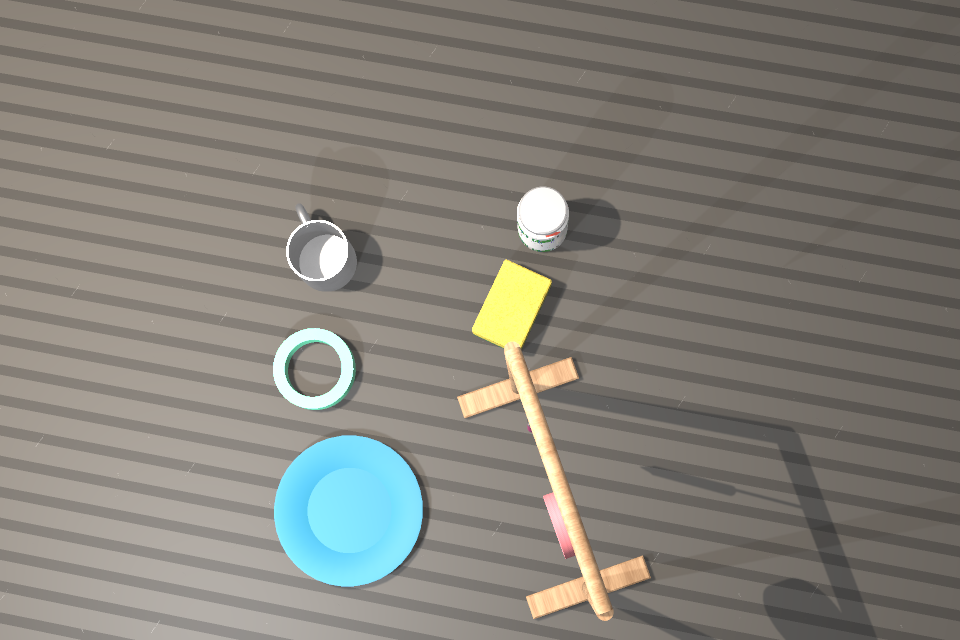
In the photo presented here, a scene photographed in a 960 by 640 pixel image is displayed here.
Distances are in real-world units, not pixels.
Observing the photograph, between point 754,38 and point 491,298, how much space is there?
1.683 feet

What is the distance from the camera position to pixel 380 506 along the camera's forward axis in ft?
5.57

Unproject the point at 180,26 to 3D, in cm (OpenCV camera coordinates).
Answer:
(-41.9, -41.1, 180.9)

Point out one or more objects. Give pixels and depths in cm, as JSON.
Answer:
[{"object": "jar", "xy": [542, 219], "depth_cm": 163.3}, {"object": "mug", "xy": [320, 253], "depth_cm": 174.9}]

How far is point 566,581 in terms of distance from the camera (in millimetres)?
1676

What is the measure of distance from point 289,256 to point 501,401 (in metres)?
0.34

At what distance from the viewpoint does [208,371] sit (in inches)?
68.36

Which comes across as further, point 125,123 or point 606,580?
point 125,123

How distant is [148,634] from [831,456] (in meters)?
0.92

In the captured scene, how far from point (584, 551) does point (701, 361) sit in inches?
20.25

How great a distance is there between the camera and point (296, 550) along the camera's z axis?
1.68m

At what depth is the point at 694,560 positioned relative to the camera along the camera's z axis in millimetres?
1673

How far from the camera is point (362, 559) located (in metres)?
1.68

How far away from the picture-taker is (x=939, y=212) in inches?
67.91

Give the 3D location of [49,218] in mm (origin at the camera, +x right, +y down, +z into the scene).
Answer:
(-592, -139, 1777)

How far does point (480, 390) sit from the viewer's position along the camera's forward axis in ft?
5.59
